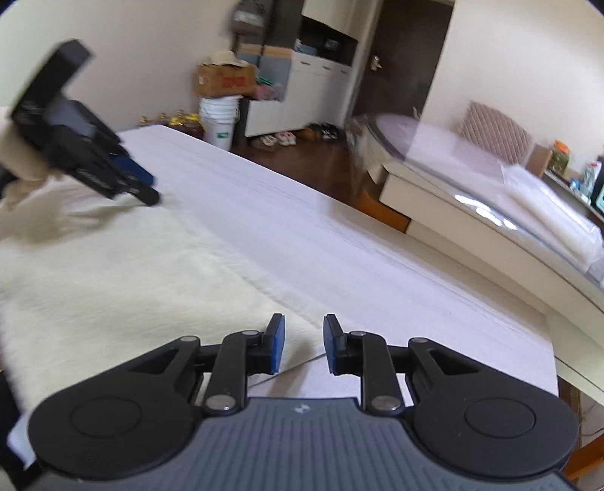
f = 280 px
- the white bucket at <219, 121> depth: 6ft.
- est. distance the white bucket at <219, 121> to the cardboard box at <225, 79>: 1ft.
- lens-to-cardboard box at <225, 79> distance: 6ft.
